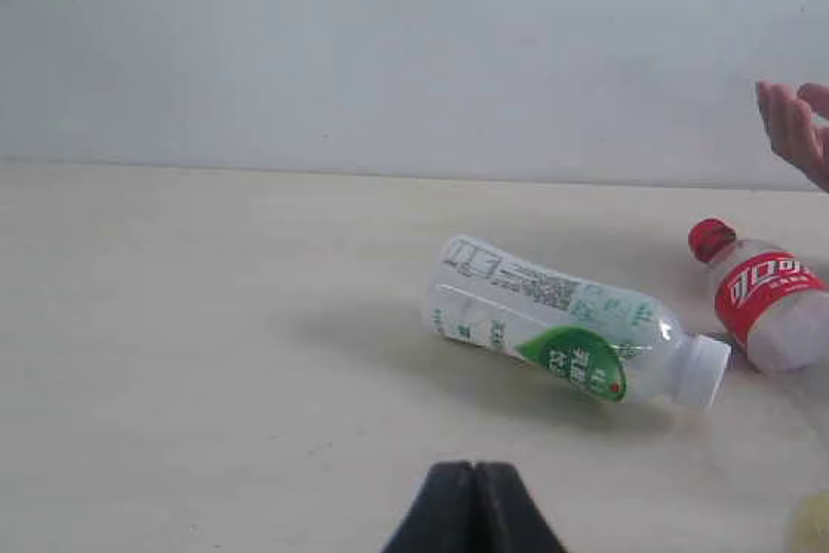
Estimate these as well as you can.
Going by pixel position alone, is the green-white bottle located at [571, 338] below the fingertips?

No.

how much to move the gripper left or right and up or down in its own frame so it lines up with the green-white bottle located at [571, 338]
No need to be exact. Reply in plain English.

It's 2 inches to the right and 3 inches down.

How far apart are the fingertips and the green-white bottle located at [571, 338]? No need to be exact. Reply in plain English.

It's 11 inches.

